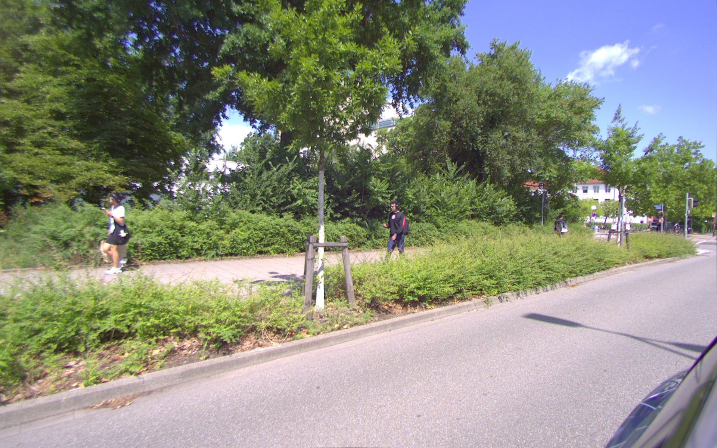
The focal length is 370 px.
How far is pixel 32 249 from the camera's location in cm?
780

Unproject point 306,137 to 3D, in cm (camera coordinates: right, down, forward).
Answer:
(-67, -111, 519)

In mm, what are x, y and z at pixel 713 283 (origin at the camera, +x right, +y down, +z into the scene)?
(9102, 1562, 9369)

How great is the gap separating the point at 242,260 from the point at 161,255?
6.47 ft

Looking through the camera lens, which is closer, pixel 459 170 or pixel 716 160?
pixel 459 170

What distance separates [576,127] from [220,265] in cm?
2117

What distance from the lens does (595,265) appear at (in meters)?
10.0

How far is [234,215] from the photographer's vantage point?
11.0 metres

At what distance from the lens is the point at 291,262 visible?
32.3ft

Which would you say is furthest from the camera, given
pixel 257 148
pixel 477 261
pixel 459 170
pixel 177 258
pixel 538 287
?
pixel 459 170

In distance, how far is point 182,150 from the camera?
23862 mm

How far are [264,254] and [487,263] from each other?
6.33 m

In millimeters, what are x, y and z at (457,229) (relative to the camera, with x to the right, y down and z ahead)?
(4759, 409, 17007)

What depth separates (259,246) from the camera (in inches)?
428

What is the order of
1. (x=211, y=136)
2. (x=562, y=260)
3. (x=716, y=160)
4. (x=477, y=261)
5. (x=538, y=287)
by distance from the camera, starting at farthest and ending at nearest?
(x=716, y=160) > (x=211, y=136) > (x=562, y=260) > (x=538, y=287) > (x=477, y=261)

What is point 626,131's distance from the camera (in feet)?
46.0

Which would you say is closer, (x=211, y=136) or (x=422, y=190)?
(x=422, y=190)

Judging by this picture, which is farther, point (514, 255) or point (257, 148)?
point (257, 148)

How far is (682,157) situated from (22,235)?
63388mm

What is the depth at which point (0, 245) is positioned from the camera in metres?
8.39

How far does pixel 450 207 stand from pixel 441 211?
1.74 feet

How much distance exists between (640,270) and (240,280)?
1222 cm

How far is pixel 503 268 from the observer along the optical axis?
7.53m
